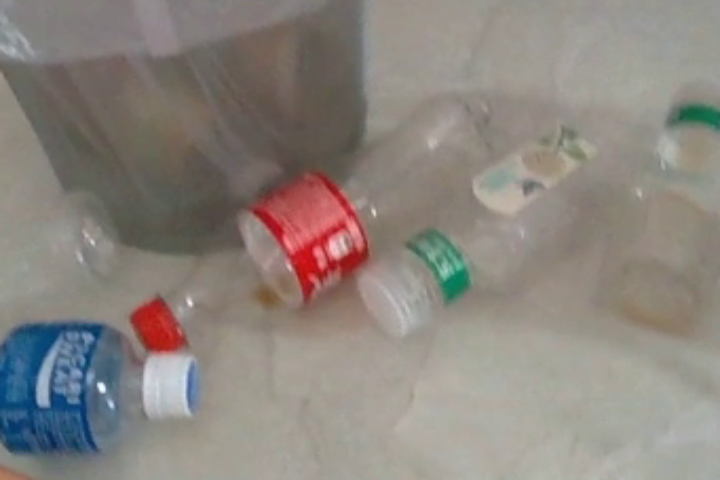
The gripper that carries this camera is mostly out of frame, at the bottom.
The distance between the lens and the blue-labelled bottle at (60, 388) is 14.9 inches.
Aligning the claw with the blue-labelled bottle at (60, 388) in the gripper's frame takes 4.8 inches to the left and 7.4 inches down.
